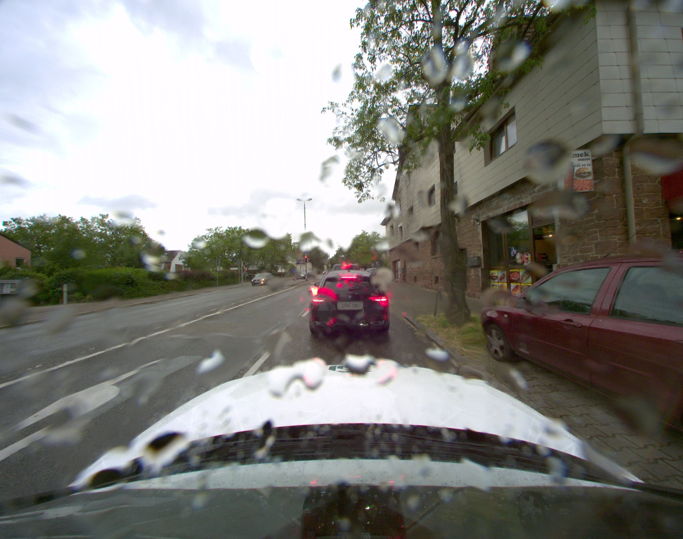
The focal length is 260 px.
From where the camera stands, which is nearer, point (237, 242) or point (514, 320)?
point (514, 320)

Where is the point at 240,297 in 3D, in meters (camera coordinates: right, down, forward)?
(-6.13, 1.71, 14.76)

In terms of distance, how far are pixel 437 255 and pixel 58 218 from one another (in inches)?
3073

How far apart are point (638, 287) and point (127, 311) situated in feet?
51.3

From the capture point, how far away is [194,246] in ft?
174

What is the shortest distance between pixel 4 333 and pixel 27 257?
43.5 m

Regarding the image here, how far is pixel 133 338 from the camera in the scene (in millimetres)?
5876

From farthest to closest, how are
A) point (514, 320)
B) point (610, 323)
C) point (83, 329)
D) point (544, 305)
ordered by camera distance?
point (83, 329)
point (514, 320)
point (544, 305)
point (610, 323)

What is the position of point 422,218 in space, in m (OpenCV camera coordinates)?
(4.69, -3.03, 15.68)

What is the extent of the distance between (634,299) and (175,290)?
85.7 feet

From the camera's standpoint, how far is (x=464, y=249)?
1151 centimetres

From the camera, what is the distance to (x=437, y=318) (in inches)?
258

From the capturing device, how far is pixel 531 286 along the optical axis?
324 centimetres

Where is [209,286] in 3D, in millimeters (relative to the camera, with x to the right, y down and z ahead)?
(-14781, 1991, 27640)

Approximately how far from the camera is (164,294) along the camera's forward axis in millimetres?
20203

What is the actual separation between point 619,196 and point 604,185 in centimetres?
38

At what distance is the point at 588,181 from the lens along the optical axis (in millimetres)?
5375

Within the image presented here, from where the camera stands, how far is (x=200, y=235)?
5447cm

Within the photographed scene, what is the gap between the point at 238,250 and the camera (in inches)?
2101

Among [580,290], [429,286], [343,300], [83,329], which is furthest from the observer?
[429,286]

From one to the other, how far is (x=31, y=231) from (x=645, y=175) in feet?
265

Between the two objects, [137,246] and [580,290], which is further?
[137,246]
